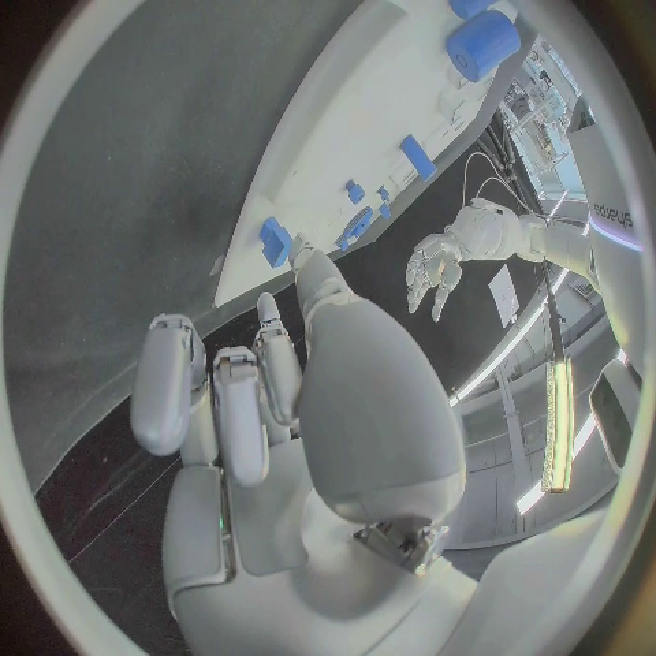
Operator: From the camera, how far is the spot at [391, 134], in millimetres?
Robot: 106 millimeters
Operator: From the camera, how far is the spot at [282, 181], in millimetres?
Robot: 88 millimeters
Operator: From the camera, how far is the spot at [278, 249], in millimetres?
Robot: 124 millimeters
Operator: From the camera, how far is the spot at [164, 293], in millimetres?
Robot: 98 millimeters
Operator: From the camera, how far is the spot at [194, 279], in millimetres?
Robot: 117 millimeters
